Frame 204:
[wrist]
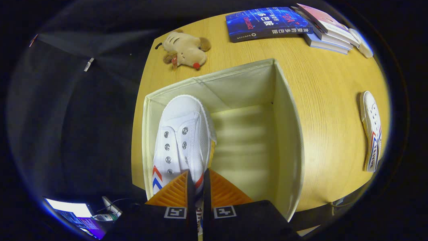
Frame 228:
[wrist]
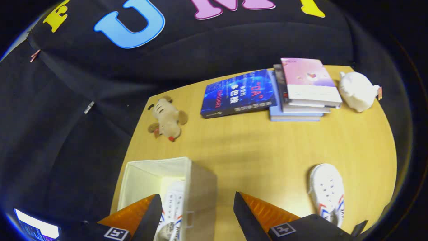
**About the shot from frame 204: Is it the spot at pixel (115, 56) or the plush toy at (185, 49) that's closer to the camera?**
I'd say the plush toy at (185, 49).

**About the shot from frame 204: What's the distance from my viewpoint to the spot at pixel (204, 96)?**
The camera is 8.6 inches from the spot at pixel (204, 96).

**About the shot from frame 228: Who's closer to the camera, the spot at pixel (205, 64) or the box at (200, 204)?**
The box at (200, 204) is closer.

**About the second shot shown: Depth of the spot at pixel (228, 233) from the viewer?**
Around 10.8 inches.

